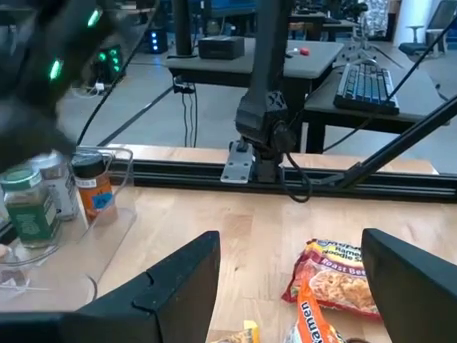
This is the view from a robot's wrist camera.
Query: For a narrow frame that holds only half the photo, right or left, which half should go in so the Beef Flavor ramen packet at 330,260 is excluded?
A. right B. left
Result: B.
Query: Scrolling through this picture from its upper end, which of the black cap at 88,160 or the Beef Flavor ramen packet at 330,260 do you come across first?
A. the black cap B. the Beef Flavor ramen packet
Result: A.
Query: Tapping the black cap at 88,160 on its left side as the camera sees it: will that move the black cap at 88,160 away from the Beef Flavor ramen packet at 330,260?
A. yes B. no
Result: B.
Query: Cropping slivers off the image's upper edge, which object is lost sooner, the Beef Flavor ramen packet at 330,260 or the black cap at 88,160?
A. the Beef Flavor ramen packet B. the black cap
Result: B.
